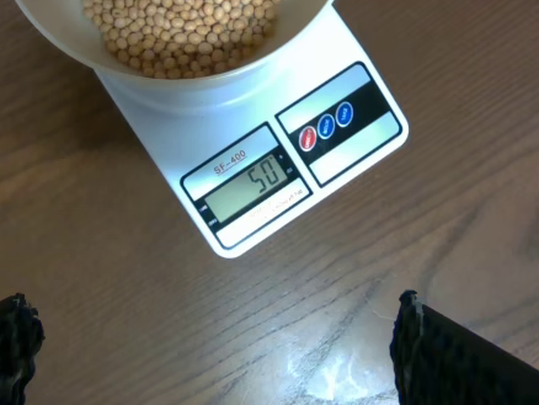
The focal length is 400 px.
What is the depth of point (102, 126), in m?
0.274
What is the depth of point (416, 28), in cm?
28.0
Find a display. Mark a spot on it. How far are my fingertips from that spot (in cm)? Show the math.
Where the fingertips would meet: at (215, 325), depth: about 9.5 cm
Display: at (263, 176), depth: about 25.3 cm
Ahead = object depth - fingertip depth = 25.3 - 9.5 = 15.8 cm
Right of the fingertips: about 2.9 cm
Down from the fingertips: about -3.8 cm
Total distance = sqrt(ahead^2 + right^2 + down^2) = sqrt(15.8^2 + 2.9^2 + (-3.8)^2) = 16.5 cm
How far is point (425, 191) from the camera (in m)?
0.272
